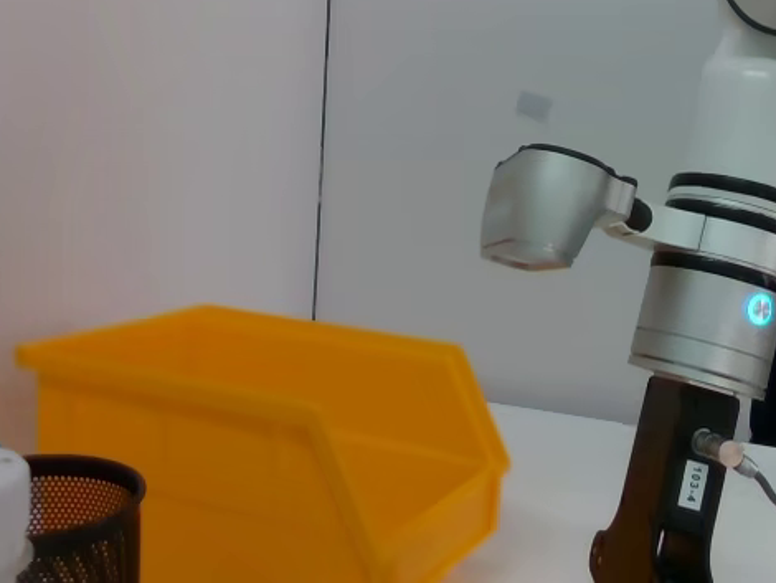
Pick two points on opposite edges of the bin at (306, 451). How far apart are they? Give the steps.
Real size ~ 23.5 cm
Edges: (40, 445), (502, 445)
Size in pixels = 502 - 40 = 462 px
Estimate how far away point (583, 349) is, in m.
0.88
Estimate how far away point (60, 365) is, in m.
0.49
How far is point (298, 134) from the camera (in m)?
0.90
